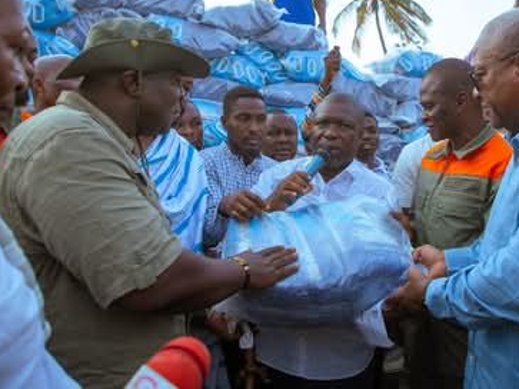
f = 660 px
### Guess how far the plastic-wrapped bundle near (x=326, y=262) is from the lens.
About 1.64 m

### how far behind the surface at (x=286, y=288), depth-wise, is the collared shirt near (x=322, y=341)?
About 0.31 m

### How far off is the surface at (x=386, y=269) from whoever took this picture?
About 1.68 m

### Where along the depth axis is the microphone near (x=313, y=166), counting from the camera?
About 2.07 m

